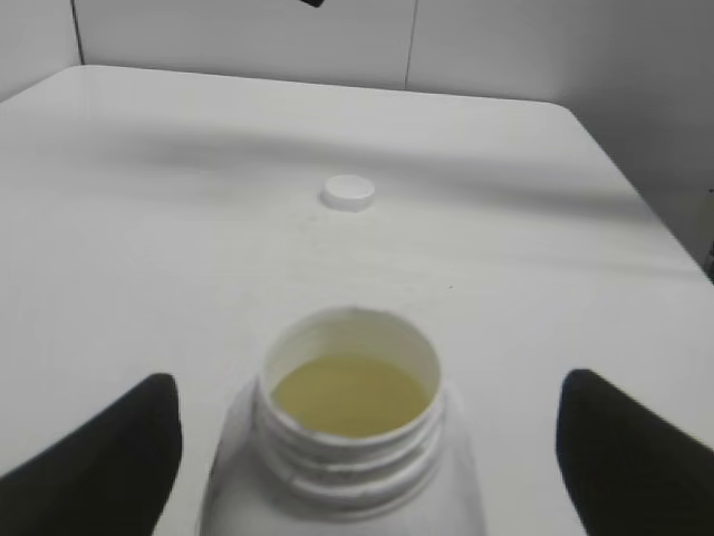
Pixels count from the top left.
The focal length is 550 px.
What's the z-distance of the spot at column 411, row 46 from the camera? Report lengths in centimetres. 64.2 cm
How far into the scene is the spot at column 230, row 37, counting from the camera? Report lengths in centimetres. 65.7 cm
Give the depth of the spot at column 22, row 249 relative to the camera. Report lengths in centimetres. 33.8 cm
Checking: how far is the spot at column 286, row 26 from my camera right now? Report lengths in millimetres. 644 mm
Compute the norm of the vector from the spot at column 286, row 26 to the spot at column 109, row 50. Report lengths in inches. 8.8 in
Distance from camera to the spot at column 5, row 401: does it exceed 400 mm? no
